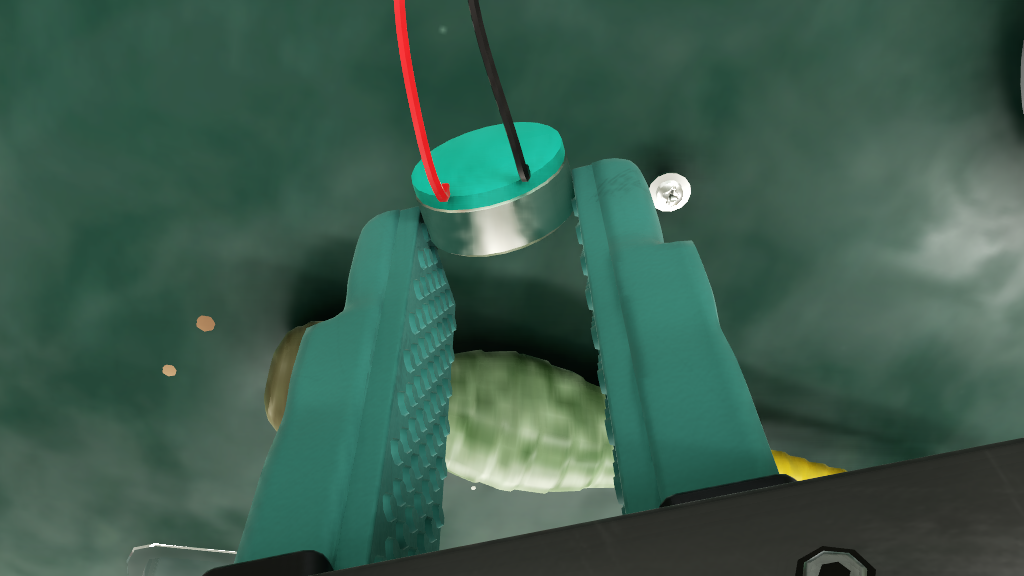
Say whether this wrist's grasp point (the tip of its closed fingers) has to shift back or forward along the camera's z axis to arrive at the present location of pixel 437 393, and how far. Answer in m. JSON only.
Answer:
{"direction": "back", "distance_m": 0.025}

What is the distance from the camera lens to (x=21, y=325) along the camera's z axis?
244 millimetres

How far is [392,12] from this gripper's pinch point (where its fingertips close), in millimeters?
76

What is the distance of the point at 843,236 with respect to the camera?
234 mm

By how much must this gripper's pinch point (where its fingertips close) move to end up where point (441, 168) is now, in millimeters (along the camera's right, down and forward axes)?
(-11, -10, -9)

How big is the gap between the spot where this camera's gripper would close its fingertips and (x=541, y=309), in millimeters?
93

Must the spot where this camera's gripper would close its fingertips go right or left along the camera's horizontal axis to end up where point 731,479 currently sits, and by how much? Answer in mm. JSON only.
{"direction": "right", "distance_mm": 20}

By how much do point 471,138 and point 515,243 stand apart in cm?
2.2

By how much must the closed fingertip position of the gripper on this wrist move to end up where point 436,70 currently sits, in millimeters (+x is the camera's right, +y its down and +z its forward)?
(-17, -41, 57)

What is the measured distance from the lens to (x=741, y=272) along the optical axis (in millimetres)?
239

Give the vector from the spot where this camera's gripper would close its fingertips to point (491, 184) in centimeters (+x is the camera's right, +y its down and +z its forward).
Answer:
(-0.3, -0.7, -1.8)

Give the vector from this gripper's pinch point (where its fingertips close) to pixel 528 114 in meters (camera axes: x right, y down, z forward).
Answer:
(0.004, -0.032, 0.063)

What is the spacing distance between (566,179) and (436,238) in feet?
0.071

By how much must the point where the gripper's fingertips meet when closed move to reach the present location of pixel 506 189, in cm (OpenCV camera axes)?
(-0.1, -0.6, -1.9)

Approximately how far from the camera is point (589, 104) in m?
0.214

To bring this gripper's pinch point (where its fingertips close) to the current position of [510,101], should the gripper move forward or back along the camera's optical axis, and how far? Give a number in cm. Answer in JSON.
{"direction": "forward", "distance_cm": 6.1}

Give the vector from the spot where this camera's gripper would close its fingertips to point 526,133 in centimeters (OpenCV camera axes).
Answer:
(0.2, -1.6, -0.7)

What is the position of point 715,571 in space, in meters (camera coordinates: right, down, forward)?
(0.013, 0.018, 0.060)

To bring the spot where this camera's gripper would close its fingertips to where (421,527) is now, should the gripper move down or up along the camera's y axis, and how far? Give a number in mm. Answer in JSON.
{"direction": "down", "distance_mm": 35}

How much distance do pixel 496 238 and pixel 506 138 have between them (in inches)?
0.73
